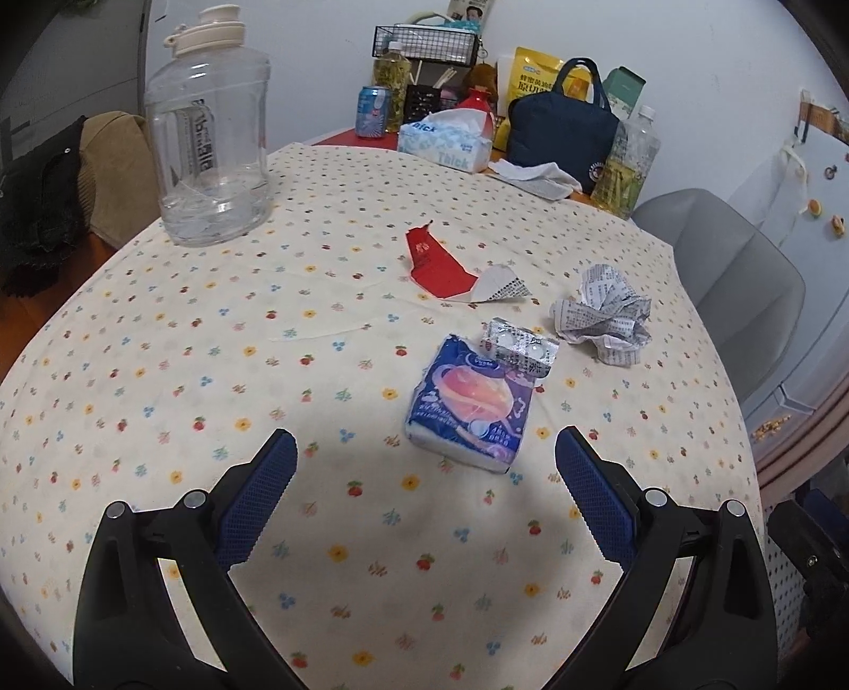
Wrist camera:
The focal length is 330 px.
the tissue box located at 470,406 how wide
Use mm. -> 55 mm, roughly.
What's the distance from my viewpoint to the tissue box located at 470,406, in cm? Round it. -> Somewhere near 15 cm.
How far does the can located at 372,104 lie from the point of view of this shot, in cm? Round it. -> It's 50 cm away.
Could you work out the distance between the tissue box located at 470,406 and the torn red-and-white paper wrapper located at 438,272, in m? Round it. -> Roughly 0.13 m in a straight line.
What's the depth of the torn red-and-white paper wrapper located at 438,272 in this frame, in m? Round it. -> About 0.25 m.
